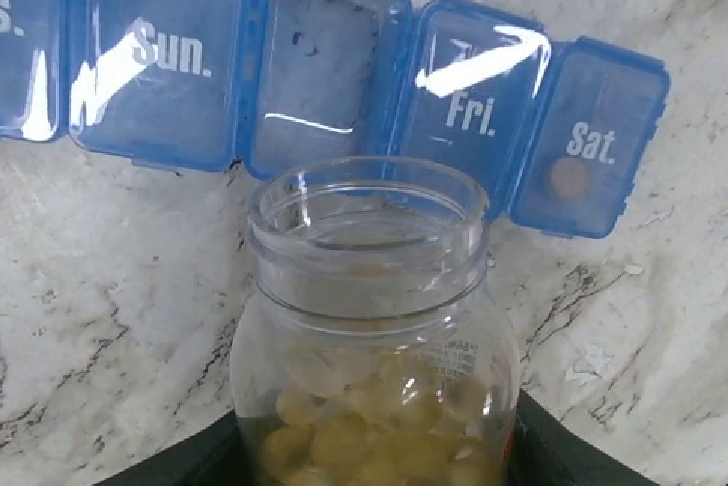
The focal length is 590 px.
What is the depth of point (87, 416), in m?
0.146
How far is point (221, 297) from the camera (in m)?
0.142
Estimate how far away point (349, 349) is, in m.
0.085
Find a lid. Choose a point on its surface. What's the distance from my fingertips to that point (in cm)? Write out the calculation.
Where the fingertips would meet: pixel (389, 397), depth ≈ 14.9 cm
Lid: pixel (160, 18), depth ≈ 9.7 cm
Forward = object depth - fingertip depth = 9.7 - 14.9 = -5.2 cm
Right of the fingertips ≈ -3.6 cm
Down from the fingertips ≈ -6.9 cm
Distance = √(forward² + right² + down²) = √((-5.2)² + (-3.6)² + (-6.9)²) = 9.4 cm
